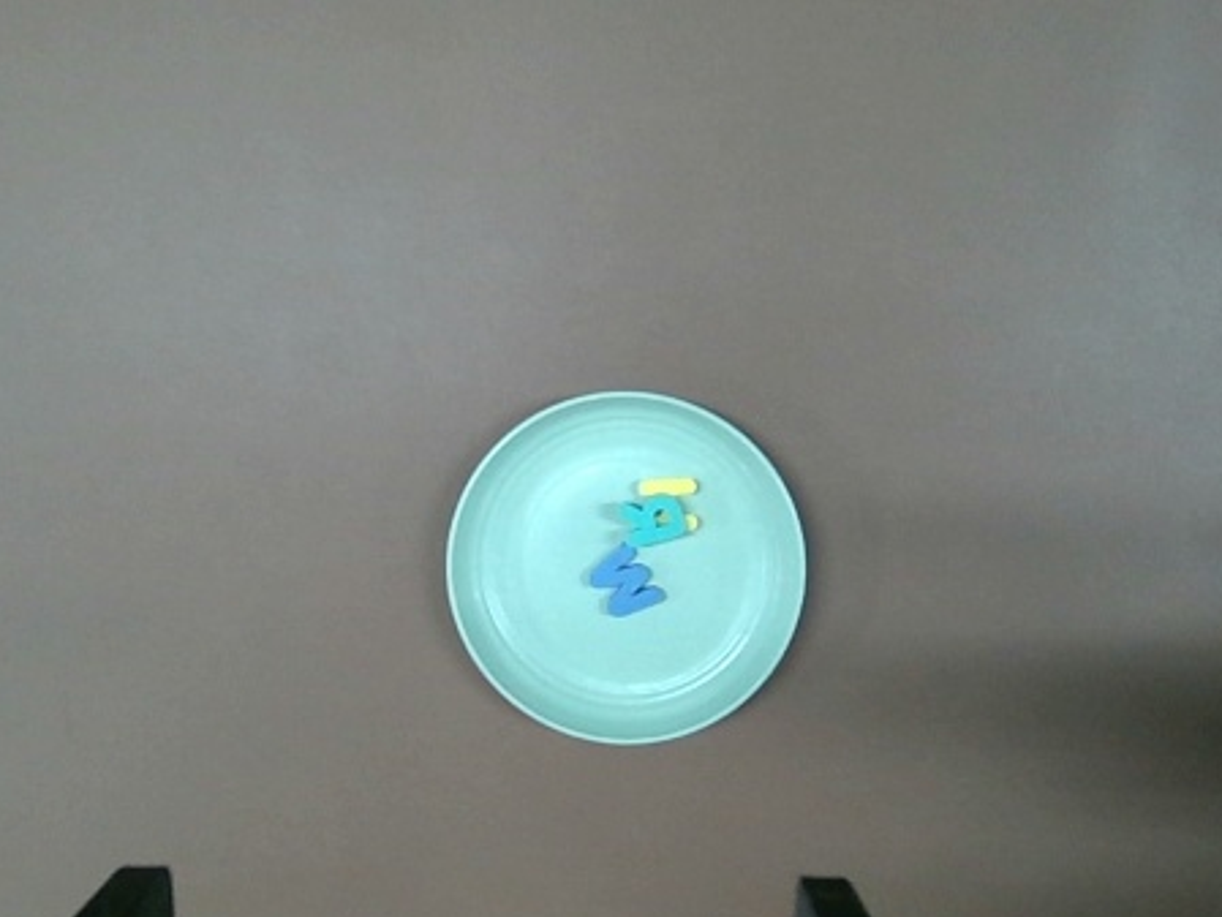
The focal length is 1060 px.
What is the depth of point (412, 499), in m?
0.621
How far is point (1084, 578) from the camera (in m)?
0.587
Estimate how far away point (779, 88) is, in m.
0.569
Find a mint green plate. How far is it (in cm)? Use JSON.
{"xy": [649, 676], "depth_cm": 61.1}
